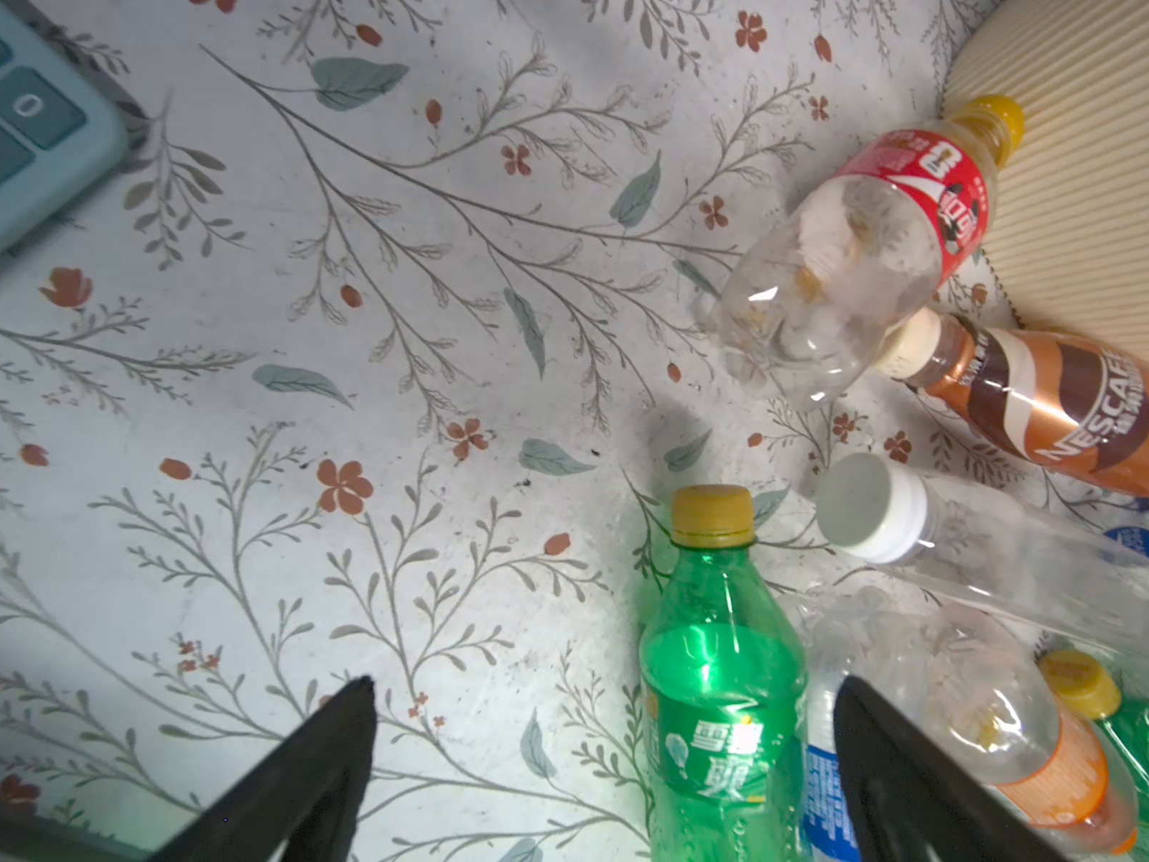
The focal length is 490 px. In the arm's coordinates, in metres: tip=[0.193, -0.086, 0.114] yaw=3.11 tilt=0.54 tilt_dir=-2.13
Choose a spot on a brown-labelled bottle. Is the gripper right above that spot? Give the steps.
Brown-labelled bottle: at (1073, 405)
Going straight down, the gripper lands at: (520, 566)
Error right in the image ≈ 0.230 m
Error up in the image ≈ 0.061 m
Image right, in the arm's axes = (cos(yaw), sin(yaw)) = (cos(3.11), sin(3.11)) = (-1.000, 0.032)
Image up, in the arm's axes = (-sin(yaw), cos(yaw)) = (-0.032, -1.000)
Move = error right × image right + error up × image up = 0.230 × (-1.000, 0.032) + 0.061 × (-0.032, -1.000) = (-0.232, -0.054) m
Goal = tip + move = (0.193, -0.086) + (-0.232, -0.054) = (-0.039, -0.140) m
Distance to move = √((-0.232)² + (-0.054)²) = 0.238 m
Lined up (within 0.02 m)? 0.238 ≥ 0.02, so no
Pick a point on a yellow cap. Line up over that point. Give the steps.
Yellow cap: at (714, 510)
Going straight down, the gripper lands at: (520, 566)
Error right in the image ≈ 0.061 m
Error up in the image ≈ 0.024 m
Image right, in the arm's axes = (cos(yaw), sin(yaw)) = (cos(3.11), sin(3.11)) = (-1.000, 0.032)
Image up, in the arm's axes = (-sin(yaw), cos(yaw)) = (-0.032, -1.000)
Move = error right × image right + error up × image up = 0.061 × (-1.000, 0.032) + 0.024 × (-0.032, -1.000) = (-0.062, -0.022) m
Goal = tip + move = (0.193, -0.086) + (-0.062, -0.022) = (0.131, -0.108) m
Distance to move = √((-0.062)² + (-0.022)²) = 0.066 m
Lined up to begin with (within 0.02 m)? 0.066 ≥ 0.02, so no
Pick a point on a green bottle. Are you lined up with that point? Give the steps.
Green bottle: at (724, 666)
Going straight down, the gripper lands at: (520, 566)
Error right in the image ≈ 0.060 m
Error up in the image ≈ -0.023 m
Image right, in the arm's axes = (cos(yaw), sin(yaw)) = (cos(3.11), sin(3.11)) = (-1.000, 0.032)
Image up, in the arm's axes = (-sin(yaw), cos(yaw)) = (-0.032, -1.000)
Move = error right × image right + error up × image up = 0.060 × (-1.000, 0.032) + (-0.023) × (-0.032, -1.000) = (-0.059, 0.025) m
Goal = tip + move = (0.193, -0.086) + (-0.059, 0.025) = (0.134, -0.061) m
Distance to move = √((-0.059)² + 0.025²) = 0.064 m
Lined up (within 0.02 m)? 0.064 ≥ 0.02, so no
